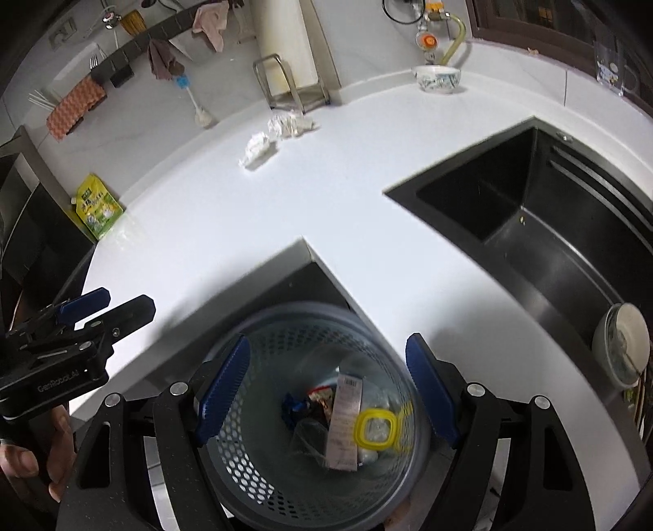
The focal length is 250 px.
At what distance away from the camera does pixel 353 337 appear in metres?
0.275

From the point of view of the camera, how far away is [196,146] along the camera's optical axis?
0.574 meters

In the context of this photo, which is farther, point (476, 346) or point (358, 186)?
point (358, 186)

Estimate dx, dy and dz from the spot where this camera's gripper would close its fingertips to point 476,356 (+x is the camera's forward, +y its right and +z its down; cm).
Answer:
(0.9, 9.6, 1.4)

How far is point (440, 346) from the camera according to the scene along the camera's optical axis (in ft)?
0.494

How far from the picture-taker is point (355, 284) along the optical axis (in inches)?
7.74

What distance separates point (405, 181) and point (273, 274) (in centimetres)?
17.4

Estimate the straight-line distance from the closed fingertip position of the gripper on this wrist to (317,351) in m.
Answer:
0.245

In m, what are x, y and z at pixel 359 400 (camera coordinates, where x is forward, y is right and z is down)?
(0.419, 0.058, 0.221)

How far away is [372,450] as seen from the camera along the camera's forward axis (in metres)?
0.349

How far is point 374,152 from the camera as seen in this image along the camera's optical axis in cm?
30.3

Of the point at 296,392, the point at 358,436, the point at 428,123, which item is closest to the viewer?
the point at 428,123

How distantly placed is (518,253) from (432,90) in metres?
0.393

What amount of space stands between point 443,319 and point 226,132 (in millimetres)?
730

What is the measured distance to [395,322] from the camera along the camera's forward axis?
16.9 cm

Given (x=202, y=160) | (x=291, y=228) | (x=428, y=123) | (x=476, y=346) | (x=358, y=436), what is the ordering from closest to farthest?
1. (x=476, y=346)
2. (x=291, y=228)
3. (x=428, y=123)
4. (x=358, y=436)
5. (x=202, y=160)

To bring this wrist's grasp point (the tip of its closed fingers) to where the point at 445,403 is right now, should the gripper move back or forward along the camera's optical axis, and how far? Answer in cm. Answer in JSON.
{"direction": "back", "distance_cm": 5.9}

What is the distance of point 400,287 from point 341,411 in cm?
31.3

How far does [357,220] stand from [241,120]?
61.0 centimetres

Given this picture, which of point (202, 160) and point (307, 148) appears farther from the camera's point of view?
point (202, 160)

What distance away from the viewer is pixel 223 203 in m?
0.333

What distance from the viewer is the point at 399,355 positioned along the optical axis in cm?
15.7

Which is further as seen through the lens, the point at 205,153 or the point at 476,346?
the point at 205,153

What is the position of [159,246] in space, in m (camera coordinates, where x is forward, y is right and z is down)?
(0.328, -0.265, -0.052)

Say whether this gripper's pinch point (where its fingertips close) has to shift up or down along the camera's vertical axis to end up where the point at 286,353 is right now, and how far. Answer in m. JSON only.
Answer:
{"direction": "down", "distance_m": 0.071}

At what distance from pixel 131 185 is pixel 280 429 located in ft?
2.456

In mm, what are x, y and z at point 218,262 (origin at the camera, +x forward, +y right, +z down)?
(259, -121, -19)
